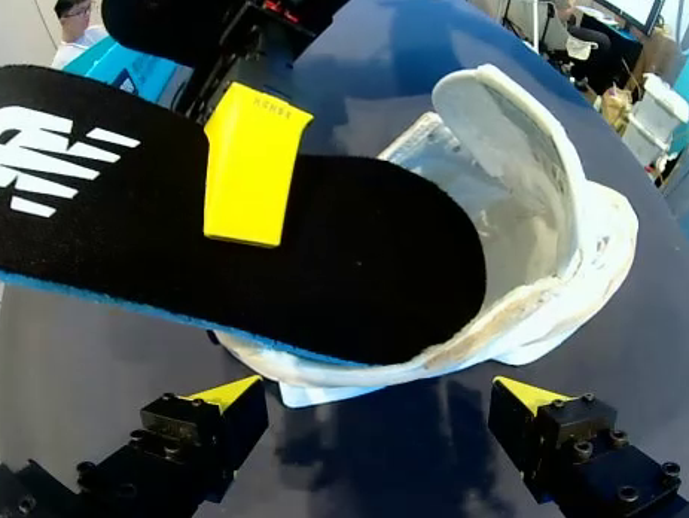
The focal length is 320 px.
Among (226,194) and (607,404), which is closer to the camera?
(226,194)

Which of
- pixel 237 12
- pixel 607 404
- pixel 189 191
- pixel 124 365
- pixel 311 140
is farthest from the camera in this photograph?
pixel 311 140

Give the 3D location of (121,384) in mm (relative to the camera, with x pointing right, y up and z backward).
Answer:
(-195, -104, -204)

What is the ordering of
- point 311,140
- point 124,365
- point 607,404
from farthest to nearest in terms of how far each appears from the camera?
point 311,140 > point 124,365 > point 607,404

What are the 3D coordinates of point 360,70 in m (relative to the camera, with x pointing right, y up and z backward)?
(0.015, 0.245, -0.358)

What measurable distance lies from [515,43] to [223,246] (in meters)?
0.580

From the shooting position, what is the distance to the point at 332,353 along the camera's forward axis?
8.2 centimetres

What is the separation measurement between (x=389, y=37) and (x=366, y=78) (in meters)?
0.145

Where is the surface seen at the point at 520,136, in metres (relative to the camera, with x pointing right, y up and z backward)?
(0.064, 0.046, -0.097)

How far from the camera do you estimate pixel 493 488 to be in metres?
0.143

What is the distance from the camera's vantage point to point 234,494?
0.160 metres

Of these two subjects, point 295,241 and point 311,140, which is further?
point 311,140

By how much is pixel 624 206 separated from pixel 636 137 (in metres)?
1.825

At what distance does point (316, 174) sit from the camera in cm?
9.3

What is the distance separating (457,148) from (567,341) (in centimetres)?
16.2

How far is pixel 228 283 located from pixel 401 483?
0.550 ft

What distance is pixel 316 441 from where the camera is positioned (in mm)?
175

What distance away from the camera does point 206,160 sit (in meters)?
0.073

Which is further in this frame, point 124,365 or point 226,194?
point 124,365

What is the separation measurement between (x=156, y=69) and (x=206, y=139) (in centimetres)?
52.7

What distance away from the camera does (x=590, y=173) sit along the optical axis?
0.802 ft

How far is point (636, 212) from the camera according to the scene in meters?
0.217

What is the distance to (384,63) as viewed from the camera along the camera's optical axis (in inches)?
14.34
